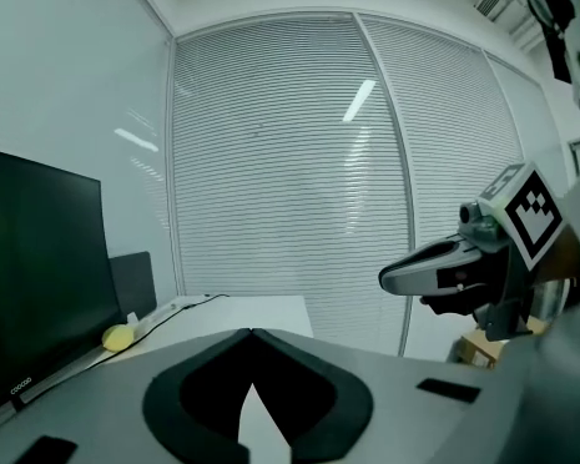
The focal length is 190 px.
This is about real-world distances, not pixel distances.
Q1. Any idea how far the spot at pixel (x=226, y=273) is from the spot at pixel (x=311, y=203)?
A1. about 51.1 centimeters

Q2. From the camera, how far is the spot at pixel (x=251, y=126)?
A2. about 82.8 centimeters

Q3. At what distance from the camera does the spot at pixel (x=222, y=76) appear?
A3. about 81.3 centimeters

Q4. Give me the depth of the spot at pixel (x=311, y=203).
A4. about 84.6 centimeters

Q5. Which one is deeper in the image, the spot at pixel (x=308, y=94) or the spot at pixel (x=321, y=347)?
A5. the spot at pixel (x=308, y=94)

